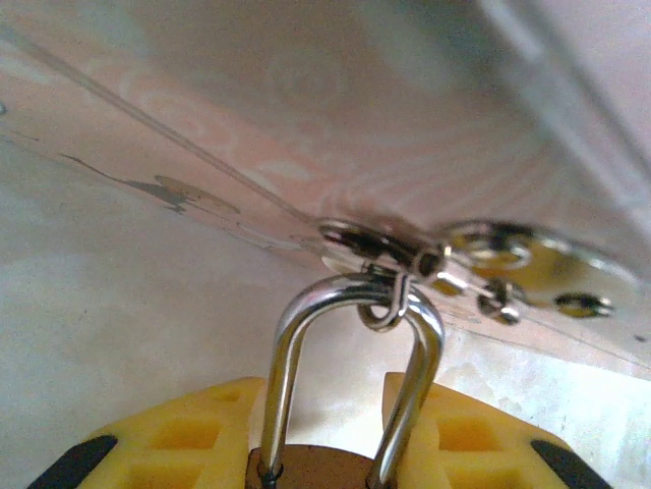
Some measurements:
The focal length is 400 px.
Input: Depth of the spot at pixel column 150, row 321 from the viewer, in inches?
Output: around 3.5 in
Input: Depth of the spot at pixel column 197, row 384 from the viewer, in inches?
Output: around 3.7 in
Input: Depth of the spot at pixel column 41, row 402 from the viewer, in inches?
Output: around 3.0 in
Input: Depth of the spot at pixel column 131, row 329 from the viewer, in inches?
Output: around 3.4 in
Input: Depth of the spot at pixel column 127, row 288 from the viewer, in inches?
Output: around 3.4 in
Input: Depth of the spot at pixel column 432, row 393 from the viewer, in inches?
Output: around 3.1 in
